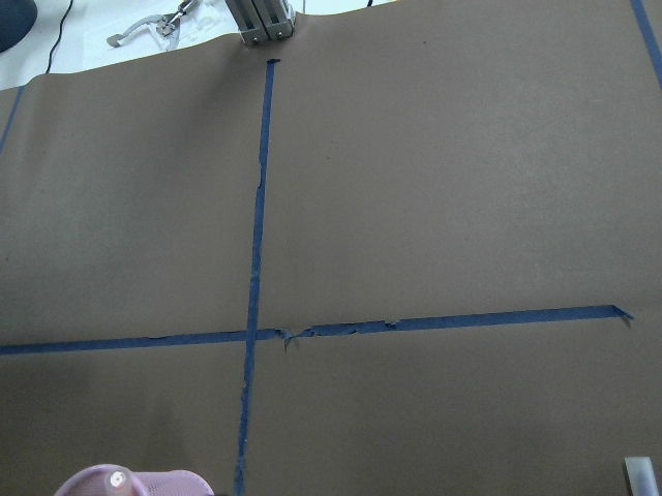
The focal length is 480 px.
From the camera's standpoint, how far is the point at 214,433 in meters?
0.417

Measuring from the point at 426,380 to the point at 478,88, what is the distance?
0.303m

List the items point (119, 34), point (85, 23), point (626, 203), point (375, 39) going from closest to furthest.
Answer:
point (626, 203) < point (375, 39) < point (119, 34) < point (85, 23)

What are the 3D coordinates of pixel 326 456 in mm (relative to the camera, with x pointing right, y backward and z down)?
(-5, -386, 169)

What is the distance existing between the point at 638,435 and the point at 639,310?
93 millimetres

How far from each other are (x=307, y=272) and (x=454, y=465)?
0.679 feet

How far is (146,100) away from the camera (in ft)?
2.039

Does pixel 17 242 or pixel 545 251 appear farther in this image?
pixel 17 242

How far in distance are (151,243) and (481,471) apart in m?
0.390

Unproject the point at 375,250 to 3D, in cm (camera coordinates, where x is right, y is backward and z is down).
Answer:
(4.1, -45.0, 0.4)

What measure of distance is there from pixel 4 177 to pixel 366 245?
510mm

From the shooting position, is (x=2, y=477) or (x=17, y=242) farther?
(x=17, y=242)

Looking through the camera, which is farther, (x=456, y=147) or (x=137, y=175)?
(x=137, y=175)

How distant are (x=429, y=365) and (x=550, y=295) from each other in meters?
0.115

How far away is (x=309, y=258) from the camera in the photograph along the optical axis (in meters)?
0.464

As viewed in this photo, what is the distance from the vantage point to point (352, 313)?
43.0cm

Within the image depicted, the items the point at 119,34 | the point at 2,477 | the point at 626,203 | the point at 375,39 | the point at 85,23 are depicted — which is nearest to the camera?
the point at 626,203

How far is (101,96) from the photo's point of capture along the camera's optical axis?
2.129 ft

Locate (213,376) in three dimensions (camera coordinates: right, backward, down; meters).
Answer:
(-0.109, -0.439, 0.120)

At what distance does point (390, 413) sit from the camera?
0.387 m

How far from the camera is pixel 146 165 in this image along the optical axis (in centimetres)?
57.3

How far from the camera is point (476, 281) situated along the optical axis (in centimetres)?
41.3

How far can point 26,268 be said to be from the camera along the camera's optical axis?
55.6cm
